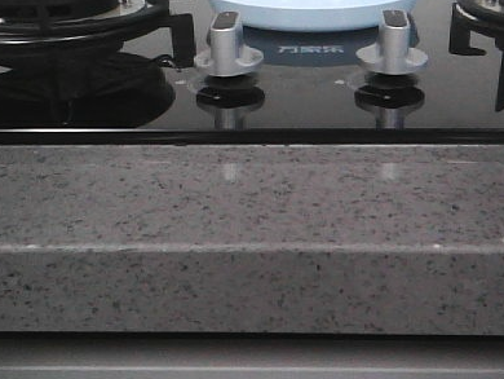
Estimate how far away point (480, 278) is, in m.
0.237
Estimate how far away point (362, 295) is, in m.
0.241
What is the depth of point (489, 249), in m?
0.233
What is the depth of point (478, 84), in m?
0.835
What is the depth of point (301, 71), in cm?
84.1
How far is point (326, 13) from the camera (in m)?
0.454
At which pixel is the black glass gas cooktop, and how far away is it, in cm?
(309, 88), 84.8 cm
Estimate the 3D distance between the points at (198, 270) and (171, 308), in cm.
2.1
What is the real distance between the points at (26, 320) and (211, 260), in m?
0.079
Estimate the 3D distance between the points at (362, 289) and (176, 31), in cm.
37.8
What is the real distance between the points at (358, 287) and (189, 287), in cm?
6.4
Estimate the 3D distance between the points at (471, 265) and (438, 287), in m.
0.015
